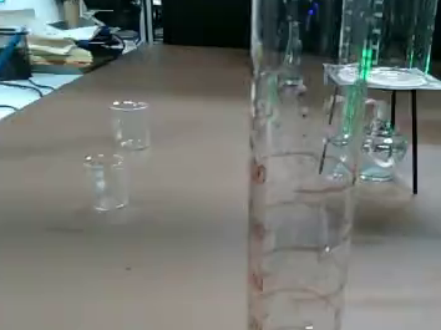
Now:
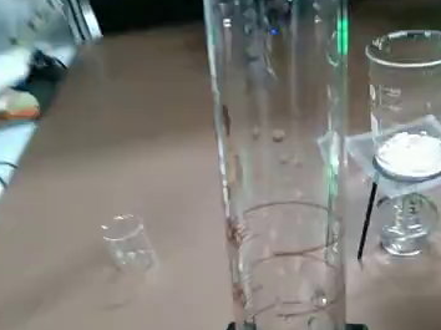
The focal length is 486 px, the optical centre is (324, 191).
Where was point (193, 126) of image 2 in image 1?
[218, 94]
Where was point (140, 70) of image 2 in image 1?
[187, 63]
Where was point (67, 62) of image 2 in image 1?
[126, 50]
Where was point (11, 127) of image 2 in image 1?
[63, 74]
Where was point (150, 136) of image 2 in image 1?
[178, 93]
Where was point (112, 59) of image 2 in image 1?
[167, 55]
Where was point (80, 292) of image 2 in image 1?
[76, 152]
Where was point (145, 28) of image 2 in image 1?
[202, 44]
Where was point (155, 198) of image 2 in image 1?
[165, 120]
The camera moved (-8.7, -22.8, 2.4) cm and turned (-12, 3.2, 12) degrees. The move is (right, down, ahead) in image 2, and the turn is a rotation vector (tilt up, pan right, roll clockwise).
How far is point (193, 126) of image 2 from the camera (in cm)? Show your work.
In image 1: (218, 94)
Lens distortion: small
Corrected for the turn = (218, 94) rotated by (12, -3.2, -12) degrees = (151, 10)
Shift in y = 10 - 126 = -116 px
Pixels from centre = 10 - 191 = -181 px
Depth = (focal length * move down - pixels from centre * move ahead) / shift = (486 * (-22.8) - (-181) * 2.4) / (-116) = (-11080.8 - (-434.4)) / (-116) = -10646.4 / (-116) = 91.8 cm
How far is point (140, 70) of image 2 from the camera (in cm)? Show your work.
In image 1: (187, 63)
Lens distortion: small
Corrected for the turn = (187, 63) rotated by (12, -3.2, -12) degrees = (108, -18)
Shift in y = -18 - 70 = -88 px
Pixels from centre = -18 - 191 = -209 px
Depth = (focal length * move down - pixels from centre * move ahead) / shift = (486 * (-22.8) - (-209) * 2.4) / (-88) = (-11080.8 - (-501.6)) / (-88) = -10579.2 / (-88) = 120.2 cm
